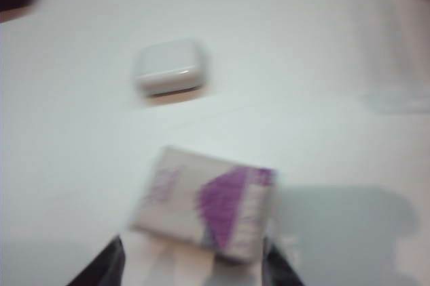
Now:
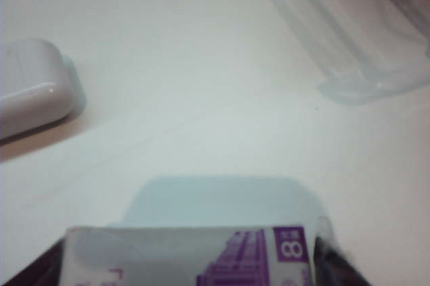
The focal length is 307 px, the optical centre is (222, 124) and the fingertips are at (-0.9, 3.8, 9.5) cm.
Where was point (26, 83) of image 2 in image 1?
[178, 65]
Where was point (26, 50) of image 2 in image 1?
[181, 46]
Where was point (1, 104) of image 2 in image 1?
[162, 75]
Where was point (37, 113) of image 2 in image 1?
[180, 83]
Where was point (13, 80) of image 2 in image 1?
[171, 62]
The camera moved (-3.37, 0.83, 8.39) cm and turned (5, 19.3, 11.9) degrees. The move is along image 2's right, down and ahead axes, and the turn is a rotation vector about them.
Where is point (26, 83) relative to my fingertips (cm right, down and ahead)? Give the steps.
Match in image 1: (178, 65)
Lens distortion: small, but the point shifts too little to triangulate reliably
Estimated depth ~ 13.4 cm
Right of the camera = (x - centre x) * depth / focal length = (26 - 222) * 13.4 / 307 = -8.6 cm
Down from the camera = (y - centre y) * depth / focal length = (83 - 124) * 13.4 / 307 = -1.8 cm
From the fingertips = (right, down, depth) - fingertips = (-8.6, -1.8, 13.4) - (-0.9, 3.8, 9.5) = (-7.7, -5.6, 3.9) cm
Between the fingers? no
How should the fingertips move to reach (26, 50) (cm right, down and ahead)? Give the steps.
Match in image 1: (181, 46)
Lens distortion: small
Corrected for the turn = (181, 46) rotated by (-5, -19.3, -11.9) degrees = (54, 89)
Disparity in y = 89 - 50 = 39 px
Pixels from centre = 89 - 124 = -35 px
Depth = (focal length * move down - pixels from centre * move ahead) / disparity = (307 * 0.83 - (-35) * 8.39) / 39 = (254.81 - (-293.65)) / 39 = 548.46 / 39 = 14.1 cm
Right of the camera = (x - centre x) * depth / focal length = (26 - 222) * 14.1 / 307 = -9.0 cm
Down from the camera = (y - centre y) * depth / focal length = (50 - 124) * 14.1 / 307 = -3.4 cm
From the fingertips = (right, down, depth) - fingertips = (-9.0, -3.4, 14.1) - (-0.9, 3.8, 9.5) = (-8.1, -7.2, 4.6) cm
Between the fingers? no
